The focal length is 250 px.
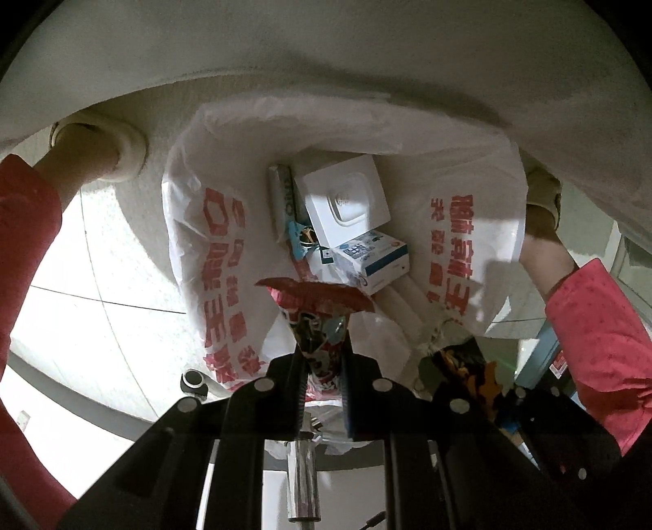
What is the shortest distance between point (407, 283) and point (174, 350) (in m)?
0.46

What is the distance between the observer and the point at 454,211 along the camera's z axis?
0.20m

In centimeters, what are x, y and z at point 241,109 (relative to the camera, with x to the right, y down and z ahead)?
(-3.8, -7.6, 9.3)

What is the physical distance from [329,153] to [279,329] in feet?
0.66

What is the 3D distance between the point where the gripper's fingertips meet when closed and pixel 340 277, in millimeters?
206

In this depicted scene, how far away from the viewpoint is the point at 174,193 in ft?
0.35

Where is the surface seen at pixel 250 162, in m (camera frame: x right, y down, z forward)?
(-0.063, -0.095, 0.192)

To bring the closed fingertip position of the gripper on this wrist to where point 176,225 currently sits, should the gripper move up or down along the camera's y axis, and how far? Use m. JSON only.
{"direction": "up", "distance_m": 0.061}

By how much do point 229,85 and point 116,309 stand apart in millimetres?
463

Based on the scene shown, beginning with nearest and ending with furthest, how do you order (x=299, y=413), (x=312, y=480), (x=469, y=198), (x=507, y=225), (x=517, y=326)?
(x=299, y=413), (x=507, y=225), (x=469, y=198), (x=312, y=480), (x=517, y=326)

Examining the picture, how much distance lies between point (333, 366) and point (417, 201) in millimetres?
221

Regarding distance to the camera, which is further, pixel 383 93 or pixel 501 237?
pixel 501 237

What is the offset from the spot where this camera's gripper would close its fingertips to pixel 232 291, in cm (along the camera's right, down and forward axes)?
(-7.5, -2.0, 6.7)

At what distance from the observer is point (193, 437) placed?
5.1cm

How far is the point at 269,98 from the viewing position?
91 mm

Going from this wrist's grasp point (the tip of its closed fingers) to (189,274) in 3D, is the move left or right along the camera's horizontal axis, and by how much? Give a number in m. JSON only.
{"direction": "left", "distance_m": 0.078}

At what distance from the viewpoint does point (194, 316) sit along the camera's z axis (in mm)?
141

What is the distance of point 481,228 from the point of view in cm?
16.9

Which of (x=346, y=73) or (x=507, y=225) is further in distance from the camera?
(x=507, y=225)

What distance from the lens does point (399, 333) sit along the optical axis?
0.23 meters

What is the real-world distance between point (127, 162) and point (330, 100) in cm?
33.6

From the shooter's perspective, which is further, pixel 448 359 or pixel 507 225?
pixel 507 225

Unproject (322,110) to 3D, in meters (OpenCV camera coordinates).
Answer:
(0.000, -0.078, 0.101)

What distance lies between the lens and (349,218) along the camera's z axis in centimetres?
29.0

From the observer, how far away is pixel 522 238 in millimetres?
138

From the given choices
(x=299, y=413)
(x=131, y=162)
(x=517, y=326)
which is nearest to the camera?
(x=299, y=413)

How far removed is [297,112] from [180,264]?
0.10 m
